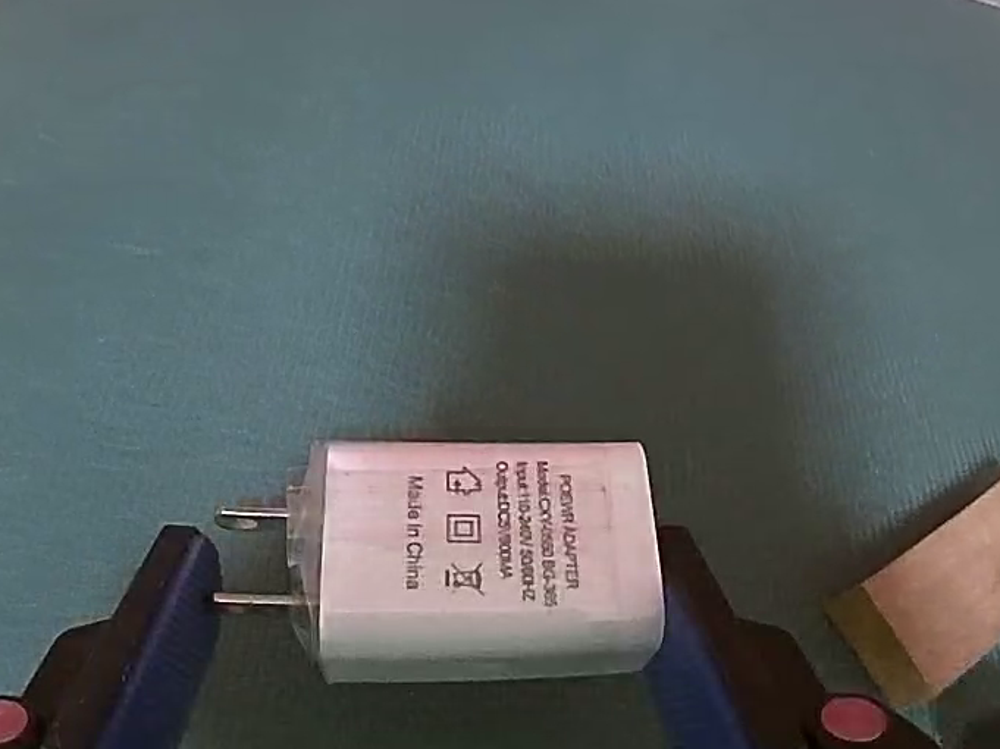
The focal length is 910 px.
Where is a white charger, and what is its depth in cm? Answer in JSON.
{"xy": [429, 557], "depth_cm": 10.9}
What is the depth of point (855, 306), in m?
0.225
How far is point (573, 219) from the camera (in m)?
0.236
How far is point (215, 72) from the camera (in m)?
0.268
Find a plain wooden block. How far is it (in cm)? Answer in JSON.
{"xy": [959, 591], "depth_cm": 15.1}
